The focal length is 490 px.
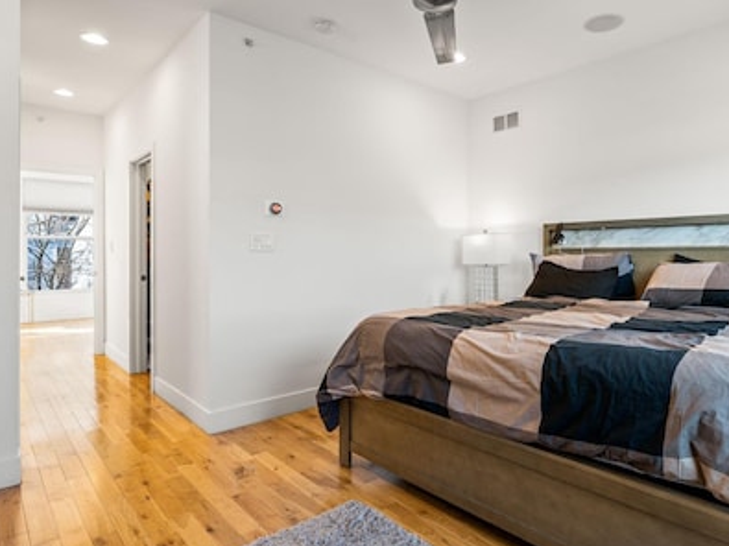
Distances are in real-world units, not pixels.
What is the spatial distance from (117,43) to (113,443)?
2.87 meters

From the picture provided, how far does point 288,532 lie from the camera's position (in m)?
2.15

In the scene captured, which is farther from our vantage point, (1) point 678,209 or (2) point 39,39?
(2) point 39,39

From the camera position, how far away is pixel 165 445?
3.24 meters

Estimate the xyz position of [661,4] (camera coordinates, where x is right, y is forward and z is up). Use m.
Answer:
(1.92, 2.81, 1.73)

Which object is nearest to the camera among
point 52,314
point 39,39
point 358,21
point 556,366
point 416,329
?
point 556,366

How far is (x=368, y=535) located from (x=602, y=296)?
2.19 meters

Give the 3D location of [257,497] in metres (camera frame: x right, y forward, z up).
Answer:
(-0.48, 2.50, -1.06)

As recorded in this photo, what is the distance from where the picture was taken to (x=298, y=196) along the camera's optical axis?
3.75 meters

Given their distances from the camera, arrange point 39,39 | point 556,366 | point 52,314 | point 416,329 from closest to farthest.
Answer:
point 556,366 → point 416,329 → point 39,39 → point 52,314

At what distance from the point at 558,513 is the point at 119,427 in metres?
2.97

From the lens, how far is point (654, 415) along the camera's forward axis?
1.42 meters

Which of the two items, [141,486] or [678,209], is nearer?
[141,486]

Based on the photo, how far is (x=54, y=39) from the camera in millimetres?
3896

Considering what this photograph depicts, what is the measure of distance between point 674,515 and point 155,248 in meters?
4.04

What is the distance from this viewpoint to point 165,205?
4.10m

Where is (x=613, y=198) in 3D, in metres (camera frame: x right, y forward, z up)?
(2.05, 3.71, 0.61)

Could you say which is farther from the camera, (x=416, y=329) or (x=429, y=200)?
(x=429, y=200)

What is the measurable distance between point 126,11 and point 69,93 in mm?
2148

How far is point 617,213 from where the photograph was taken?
3691 millimetres

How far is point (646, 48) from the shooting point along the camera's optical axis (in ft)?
11.2

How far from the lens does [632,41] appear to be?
335cm

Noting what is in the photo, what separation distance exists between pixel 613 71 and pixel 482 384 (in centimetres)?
315
